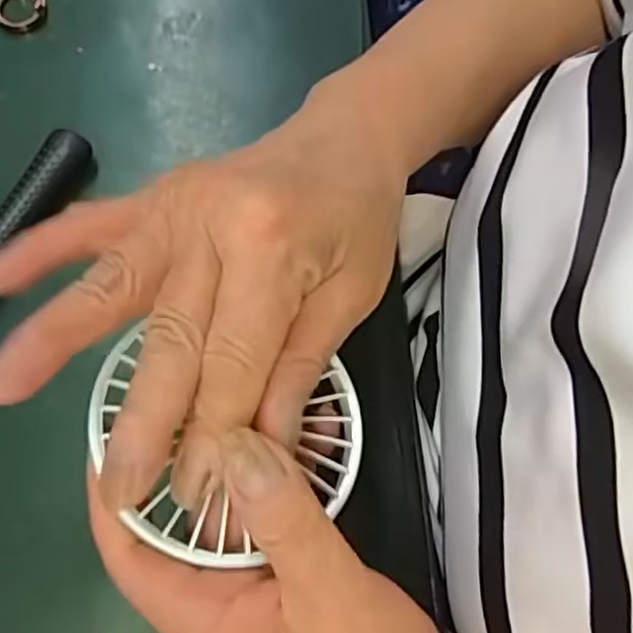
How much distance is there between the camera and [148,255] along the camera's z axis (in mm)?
204

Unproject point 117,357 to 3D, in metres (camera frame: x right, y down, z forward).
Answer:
(-0.064, 0.013, 0.216)

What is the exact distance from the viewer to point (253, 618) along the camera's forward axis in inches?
7.52

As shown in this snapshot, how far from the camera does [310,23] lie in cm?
37.0

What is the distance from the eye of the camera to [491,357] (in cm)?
24.1

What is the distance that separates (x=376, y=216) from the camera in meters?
0.221

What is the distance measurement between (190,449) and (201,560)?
0.036 m

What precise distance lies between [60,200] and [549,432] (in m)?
0.239

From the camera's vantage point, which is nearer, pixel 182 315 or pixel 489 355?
pixel 182 315

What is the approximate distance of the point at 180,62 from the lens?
357mm

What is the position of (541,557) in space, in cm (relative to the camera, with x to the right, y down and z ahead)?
(6.6, 7.2, 21.0)

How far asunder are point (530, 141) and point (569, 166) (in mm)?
24

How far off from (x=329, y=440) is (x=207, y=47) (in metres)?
0.231

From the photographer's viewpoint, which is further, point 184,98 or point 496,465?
point 184,98

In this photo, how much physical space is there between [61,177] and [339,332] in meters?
0.181

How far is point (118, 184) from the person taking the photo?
13.46 inches

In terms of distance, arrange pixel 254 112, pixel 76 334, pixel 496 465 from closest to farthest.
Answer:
pixel 76 334 < pixel 496 465 < pixel 254 112

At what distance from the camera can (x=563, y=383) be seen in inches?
8.30

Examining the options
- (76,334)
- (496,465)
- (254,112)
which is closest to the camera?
(76,334)

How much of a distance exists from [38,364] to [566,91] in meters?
0.186

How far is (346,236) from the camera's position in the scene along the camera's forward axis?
20.8 cm

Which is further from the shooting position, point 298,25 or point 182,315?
point 298,25

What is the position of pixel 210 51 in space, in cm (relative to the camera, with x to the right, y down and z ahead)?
(-5.6, -13.6, 36.1)
